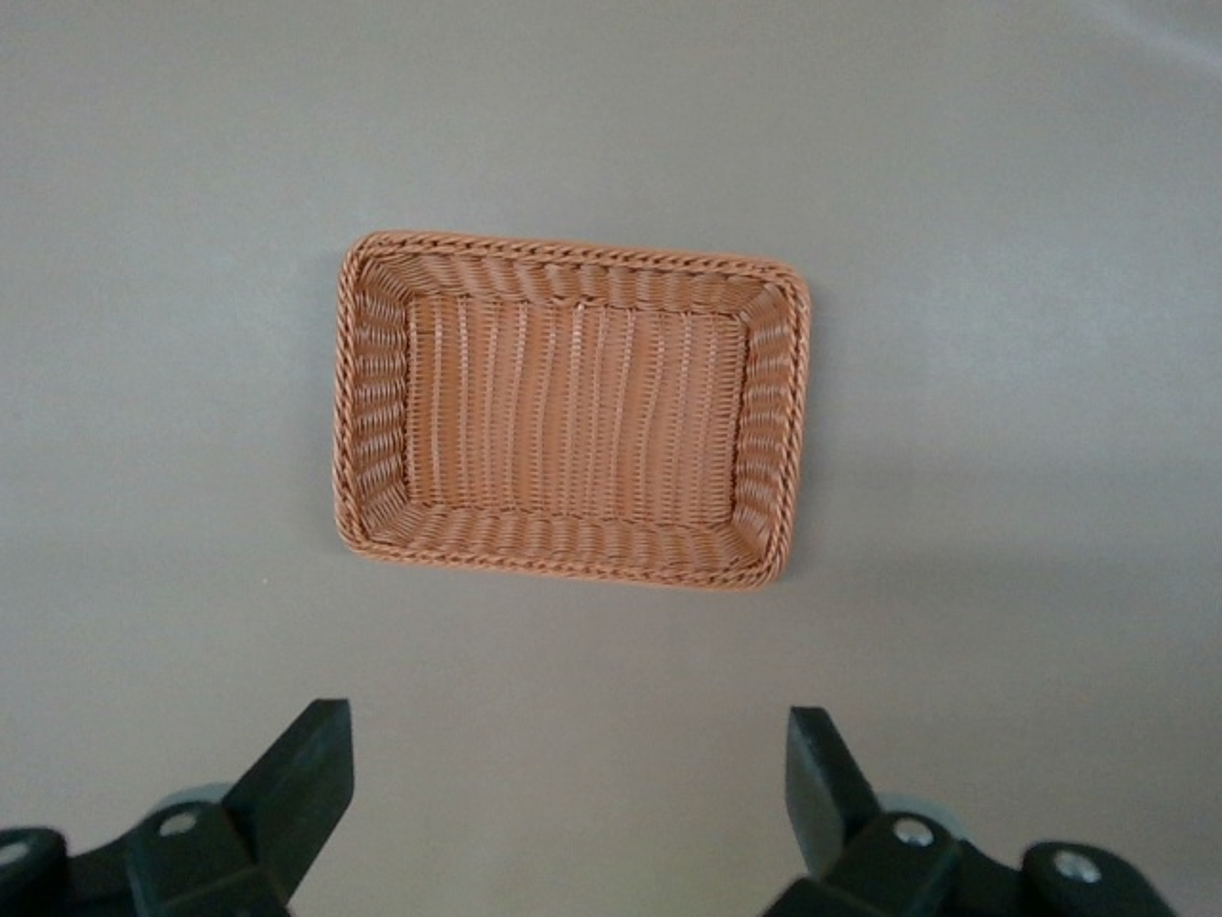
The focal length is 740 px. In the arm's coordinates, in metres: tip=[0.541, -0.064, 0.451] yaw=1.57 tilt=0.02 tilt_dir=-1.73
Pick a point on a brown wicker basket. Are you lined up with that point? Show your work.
Brown wicker basket: pixel (575, 251)
Where the gripper would land: (617, 495)
Gap right in the picture ≈ -0.026 m
Gap up in the picture ≈ 0.187 m
Picture right, in the arm's axes = (cos(yaw), sin(yaw)) = (cos(1.57), sin(1.57)) = (0.001, 1.000)
Picture up, in the arm's axes = (-sin(yaw), cos(yaw)) = (-1.000, 0.001)
Move = gap right · picture right + gap up · picture up = -0.026 · (0.001, 1.000) + 0.187 · (-1.000, 0.001) = (-0.187, -0.026) m
Target = tip + move = (0.541, -0.064) + (-0.187, -0.026) = (0.354, -0.090) m
Length of the move = √((-0.187)² + (-0.026)²) = 0.189 m
Lined up (within 0.02 m)? 0.189 ≥ 0.02, so no
